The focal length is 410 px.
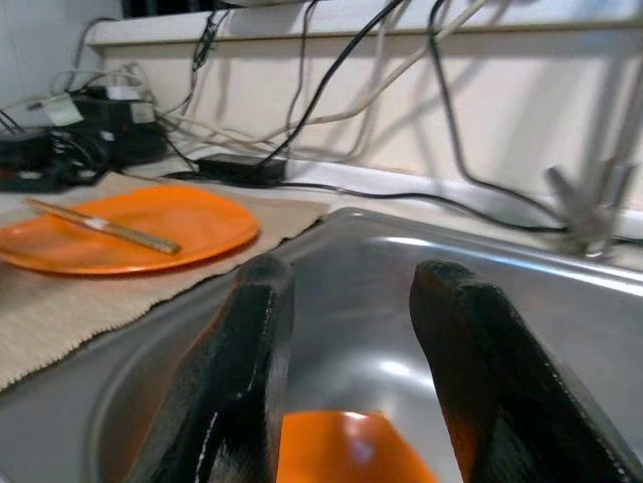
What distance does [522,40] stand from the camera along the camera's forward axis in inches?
16.18

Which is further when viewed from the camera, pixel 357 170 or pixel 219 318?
pixel 357 170

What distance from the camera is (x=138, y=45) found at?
2.479ft

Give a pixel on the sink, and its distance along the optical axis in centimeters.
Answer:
(352,347), 45.3 centimeters

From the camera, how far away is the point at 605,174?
1.171 feet

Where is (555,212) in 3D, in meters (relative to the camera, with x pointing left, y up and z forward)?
(-0.248, 0.025, 0.426)

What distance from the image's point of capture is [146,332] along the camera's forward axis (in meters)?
0.262

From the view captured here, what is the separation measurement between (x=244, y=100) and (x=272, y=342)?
2.062ft

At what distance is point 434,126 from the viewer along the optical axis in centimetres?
48.9

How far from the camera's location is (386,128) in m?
0.523

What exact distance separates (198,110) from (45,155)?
0.807ft

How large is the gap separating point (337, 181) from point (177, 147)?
0.336 m

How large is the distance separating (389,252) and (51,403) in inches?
12.40

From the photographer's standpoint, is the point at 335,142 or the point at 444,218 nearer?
the point at 444,218

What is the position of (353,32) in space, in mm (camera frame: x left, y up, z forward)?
(-39, 245, 485)

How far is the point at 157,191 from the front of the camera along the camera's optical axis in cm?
50.8

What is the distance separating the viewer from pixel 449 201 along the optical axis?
486 millimetres

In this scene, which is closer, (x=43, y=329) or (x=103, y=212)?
(x=43, y=329)
